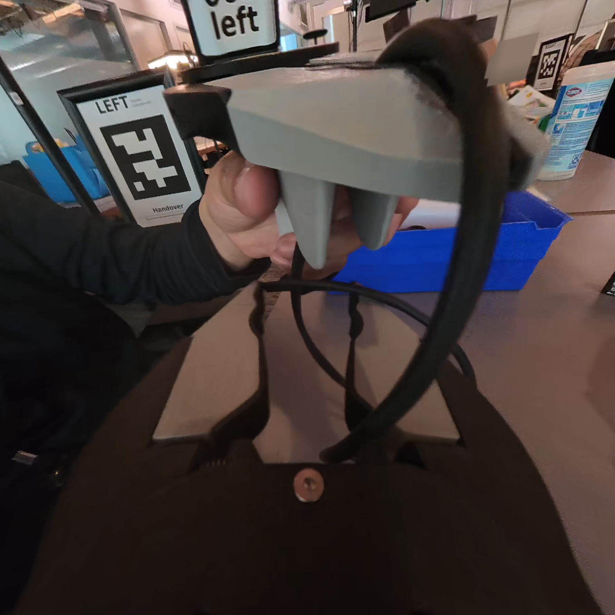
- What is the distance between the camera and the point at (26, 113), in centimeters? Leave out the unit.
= 89.3
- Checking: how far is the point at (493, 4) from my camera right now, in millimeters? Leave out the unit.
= 4729
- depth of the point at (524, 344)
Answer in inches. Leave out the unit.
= 11.2
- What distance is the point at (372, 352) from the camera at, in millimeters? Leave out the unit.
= 86
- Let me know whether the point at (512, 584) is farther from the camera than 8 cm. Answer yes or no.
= no
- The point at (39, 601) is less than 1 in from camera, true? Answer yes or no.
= no
